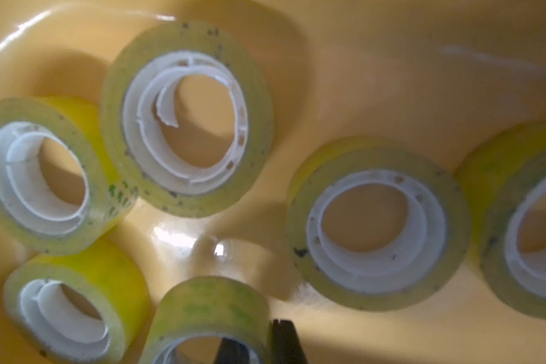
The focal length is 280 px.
Prompt: Which side of the frame, left or right, would you cut away to lose the yellow-green tape roll at x=384, y=278 while keeping the yellowish roll at x=84, y=342?
A) right
B) left
Response: A

Prompt: In pixel coordinates where y counts downward from the top row, which of the yellowish roll at x=84, y=342 or the yellow-green tape roll at x=384, y=278 has the larger y value?
A) the yellowish roll
B) the yellow-green tape roll
Response: A

Prompt: Is the pixel column number of the yellow-green tape roll at x=384, y=278 lower than that of the image's centre column?
A) yes
B) no
Response: B

Prompt: Would the yellowish roll at x=84, y=342 be cut away before the middle if you cropped the photo bit by bit from its left side?
A) no
B) yes
Response: B

